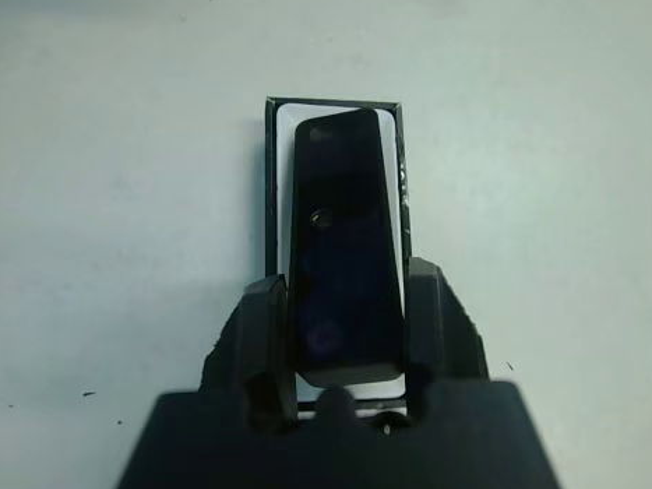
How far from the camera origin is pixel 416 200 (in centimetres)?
16.7

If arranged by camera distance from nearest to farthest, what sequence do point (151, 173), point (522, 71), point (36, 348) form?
point (36, 348) < point (151, 173) < point (522, 71)

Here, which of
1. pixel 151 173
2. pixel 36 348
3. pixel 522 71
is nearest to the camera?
pixel 36 348

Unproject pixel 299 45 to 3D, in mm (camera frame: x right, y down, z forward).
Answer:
(-11, -81, 181)

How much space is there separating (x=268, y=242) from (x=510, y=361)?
0.332ft

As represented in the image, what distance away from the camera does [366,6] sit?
189 mm

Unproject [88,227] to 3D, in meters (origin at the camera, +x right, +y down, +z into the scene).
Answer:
(-0.084, -0.006, 0.154)

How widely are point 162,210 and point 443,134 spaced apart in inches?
4.51

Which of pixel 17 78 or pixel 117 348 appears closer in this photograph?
pixel 117 348

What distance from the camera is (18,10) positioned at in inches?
6.89

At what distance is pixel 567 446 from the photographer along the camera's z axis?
14.4cm

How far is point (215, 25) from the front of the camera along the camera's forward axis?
18.0cm

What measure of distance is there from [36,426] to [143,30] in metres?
0.15

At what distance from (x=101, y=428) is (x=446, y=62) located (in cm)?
19.4

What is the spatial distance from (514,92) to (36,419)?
0.22 metres

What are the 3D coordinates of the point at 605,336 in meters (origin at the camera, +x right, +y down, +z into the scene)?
(0.112, 0.036, 0.157)

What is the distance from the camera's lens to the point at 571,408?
0.15 metres

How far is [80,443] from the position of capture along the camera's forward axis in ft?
0.44

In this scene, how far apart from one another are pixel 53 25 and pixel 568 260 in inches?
8.79

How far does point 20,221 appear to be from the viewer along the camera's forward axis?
0.499 ft

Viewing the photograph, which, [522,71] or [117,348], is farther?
[522,71]

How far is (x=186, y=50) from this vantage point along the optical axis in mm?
176

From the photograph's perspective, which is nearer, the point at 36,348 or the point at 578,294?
the point at 36,348
